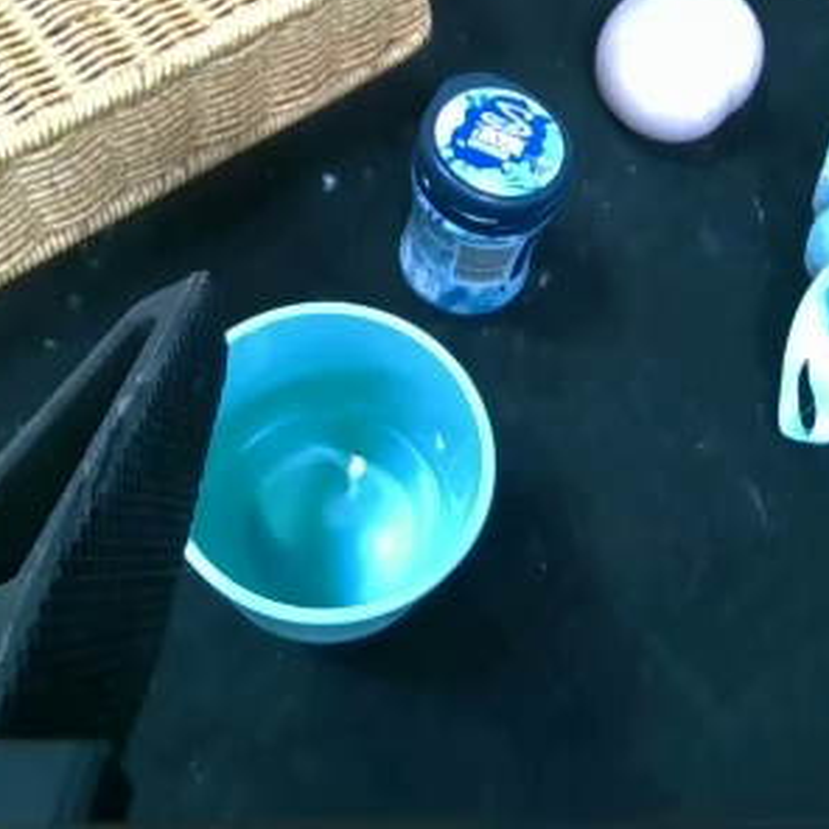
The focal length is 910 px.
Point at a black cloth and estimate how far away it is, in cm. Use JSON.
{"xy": [709, 645], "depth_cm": 30.1}
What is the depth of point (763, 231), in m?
0.38
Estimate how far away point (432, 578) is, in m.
0.21
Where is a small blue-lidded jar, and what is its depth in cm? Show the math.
Location: (491, 155)
Edges: (412, 169), (544, 224)
Span in pixels = sqrt((544 - 412)^2 + (224 - 169)^2) = 143 px
Actual span: about 4.4 cm
Distance = focal length * actual span / span in pixels = 910 * 4.4 / 143 = 28.0 cm
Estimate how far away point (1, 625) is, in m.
0.07
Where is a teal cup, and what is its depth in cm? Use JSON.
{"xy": [348, 474], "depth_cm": 29.9}
